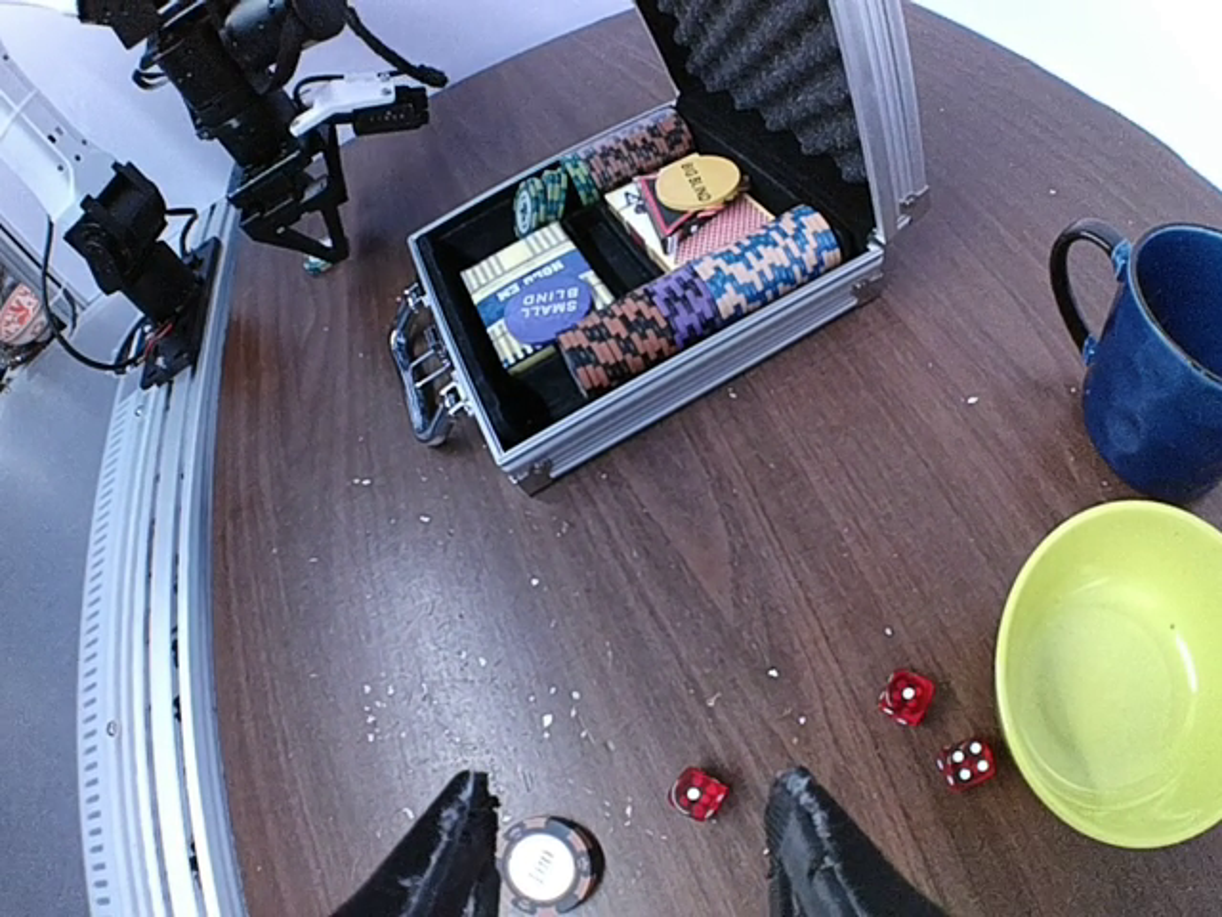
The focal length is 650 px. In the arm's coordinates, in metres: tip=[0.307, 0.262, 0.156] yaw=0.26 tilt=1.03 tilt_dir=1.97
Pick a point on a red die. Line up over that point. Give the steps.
Red die: pixel (697, 793)
Spot straight below the gripper: (721, 820)
Gap right in the picture ≈ -0.007 m
Gap up in the picture ≈ 0.010 m
Picture right, in the arm's axes = (cos(yaw), sin(yaw)) = (cos(0.26), sin(0.26)) = (0.966, 0.257)
Picture up, in the arm's axes = (-sin(yaw), cos(yaw)) = (-0.257, 0.966)
Move = gap right × picture right + gap up × picture up = -0.007 × (0.966, 0.257) + 0.010 × (-0.257, 0.966) = (-0.009, 0.008) m
New position = tip + move = (0.307, 0.262) + (-0.009, 0.008) = (0.298, 0.270) m
Distance to move = √((-0.009)² + 0.008²) = 0.012 m
Lined up before the move (within 0.02 m)? 0.012 < 0.02, so yes
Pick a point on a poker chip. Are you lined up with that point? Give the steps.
Poker chip: pixel (548, 864)
Spot straight below the gripper: (721, 820)
Gap right in the picture ≈ -0.064 m
Gap up in the picture ≈ -0.016 m
Picture right, in the arm's axes = (cos(yaw), sin(yaw)) = (cos(0.26), sin(0.26)) = (0.966, 0.257)
Picture up, in the arm's axes = (-sin(yaw), cos(yaw)) = (-0.257, 0.966)
Move = gap right × picture right + gap up × picture up = -0.064 × (0.966, 0.257) + (-0.016) × (-0.257, 0.966) = (-0.058, -0.032) m
New position = tip + move = (0.307, 0.262) + (-0.058, -0.032) = (0.249, 0.230) m
Distance to move = √((-0.058)² + (-0.032)²) = 0.066 m
Lined up (within 0.02 m)? 0.066 ≥ 0.02, so no
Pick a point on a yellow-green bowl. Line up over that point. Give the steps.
Yellow-green bowl: pixel (1110, 640)
Spot straight below the gripper: (721, 820)
Gap right in the picture ≈ 0.154 m
Gap up in the picture ≈ 0.040 m
Picture right, in the arm's axes = (cos(yaw), sin(yaw)) = (cos(0.26), sin(0.26)) = (0.966, 0.257)
Picture up, in the arm's axes = (-sin(yaw), cos(yaw)) = (-0.257, 0.966)
Move = gap right × picture right + gap up × picture up = 0.154 × (0.966, 0.257) + 0.040 × (-0.257, 0.966) = (0.138, 0.078) m
New position = tip + move = (0.307, 0.262) + (0.138, 0.078) = (0.445, 0.340) m
Distance to move = √(0.138² + 0.078²) = 0.159 m
Lined up before the move (within 0.02 m)? 0.159 ≥ 0.02, so no
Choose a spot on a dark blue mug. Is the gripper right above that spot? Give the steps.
Dark blue mug: pixel (1152, 392)
Spot straight below the gripper: (721, 820)
Gap right in the picture ≈ 0.179 m
Gap up in the picture ≈ 0.112 m
Picture right, in the arm's axes = (cos(yaw), sin(yaw)) = (cos(0.26), sin(0.26)) = (0.966, 0.257)
Picture up, in the arm's axes = (-sin(yaw), cos(yaw)) = (-0.257, 0.966)
Move = gap right × picture right + gap up × picture up = 0.179 × (0.966, 0.257) + 0.112 × (-0.257, 0.966) = (0.144, 0.154) m
New position = tip + move = (0.307, 0.262) + (0.144, 0.154) = (0.451, 0.416) m
Distance to move = √(0.144² + 0.154²) = 0.211 m
Lined up (within 0.02 m)? 0.211 ≥ 0.02, so no
